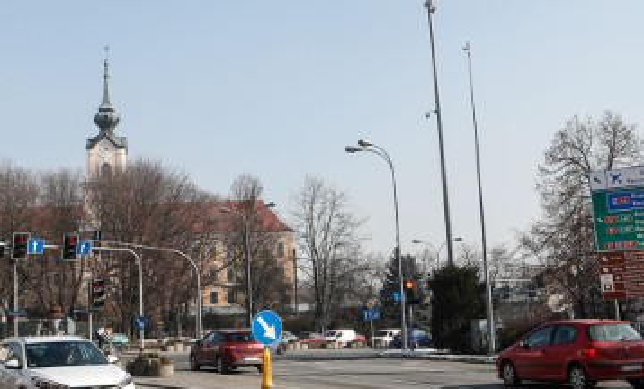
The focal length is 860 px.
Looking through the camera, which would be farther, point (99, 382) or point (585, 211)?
point (585, 211)

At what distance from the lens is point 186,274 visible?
69993 mm

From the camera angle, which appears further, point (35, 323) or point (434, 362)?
point (35, 323)

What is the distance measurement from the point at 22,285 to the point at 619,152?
47.4m

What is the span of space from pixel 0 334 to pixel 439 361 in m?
44.3

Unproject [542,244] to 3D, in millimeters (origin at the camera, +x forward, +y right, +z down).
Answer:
(46169, 11933, 2667)

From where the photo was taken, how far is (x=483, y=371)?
27.0m

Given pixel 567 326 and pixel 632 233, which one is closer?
pixel 567 326

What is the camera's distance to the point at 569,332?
1933 cm

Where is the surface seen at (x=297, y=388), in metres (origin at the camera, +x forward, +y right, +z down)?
(22.24, -0.62, 4.96)

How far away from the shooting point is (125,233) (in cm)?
6696

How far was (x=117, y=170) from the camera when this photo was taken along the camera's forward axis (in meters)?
72.7

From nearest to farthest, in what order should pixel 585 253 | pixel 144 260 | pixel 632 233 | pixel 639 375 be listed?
pixel 639 375
pixel 632 233
pixel 585 253
pixel 144 260

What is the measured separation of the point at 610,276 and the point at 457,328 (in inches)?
520

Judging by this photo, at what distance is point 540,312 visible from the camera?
5673 cm

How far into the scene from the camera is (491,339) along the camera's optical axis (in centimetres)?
3491

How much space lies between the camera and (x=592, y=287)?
44168 millimetres

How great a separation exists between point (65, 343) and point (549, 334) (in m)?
11.1

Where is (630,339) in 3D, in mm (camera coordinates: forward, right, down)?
(18727, 6763, 3168)

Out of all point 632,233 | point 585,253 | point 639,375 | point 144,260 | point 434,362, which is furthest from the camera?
point 144,260

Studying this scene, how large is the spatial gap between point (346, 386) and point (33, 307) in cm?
5879

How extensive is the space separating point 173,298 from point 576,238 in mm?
36287

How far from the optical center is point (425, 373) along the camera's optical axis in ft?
86.9
